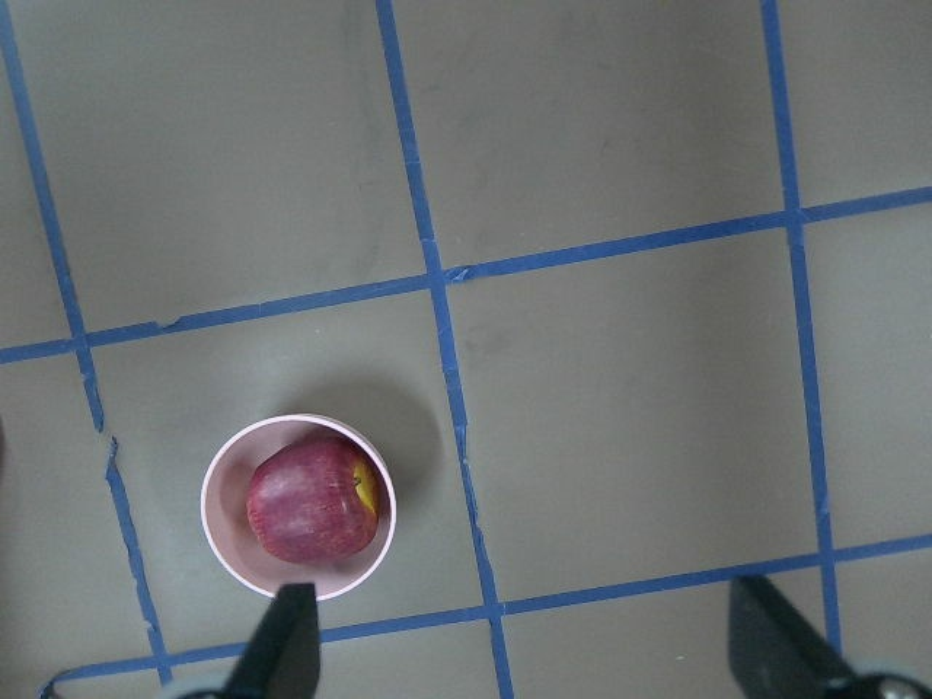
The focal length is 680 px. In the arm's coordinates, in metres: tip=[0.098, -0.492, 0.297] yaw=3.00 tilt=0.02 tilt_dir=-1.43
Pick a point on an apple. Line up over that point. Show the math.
Apple: pixel (312, 501)
Where the gripper would land: (493, 401)
Gap right in the image ≈ -0.108 m
Gap up in the image ≈ -0.048 m
Image right, in the arm's axes = (cos(yaw), sin(yaw)) = (cos(3.00), sin(3.00)) = (-0.990, 0.141)
Image up, in the arm's axes = (-sin(yaw), cos(yaw)) = (-0.141, -0.990)
Move = gap right * image right + gap up * image up = -0.108 * (-0.990, 0.141) + (-0.048) * (-0.141, -0.990) = (0.114, 0.032) m
Target = tip + move = (0.098, -0.492) + (0.114, 0.032) = (0.212, -0.460) m
Length of the move = sqrt(0.114^2 + 0.032^2) = 0.118 m
Lined up to begin with (within 0.02 m)? 0.118 >= 0.02, so no
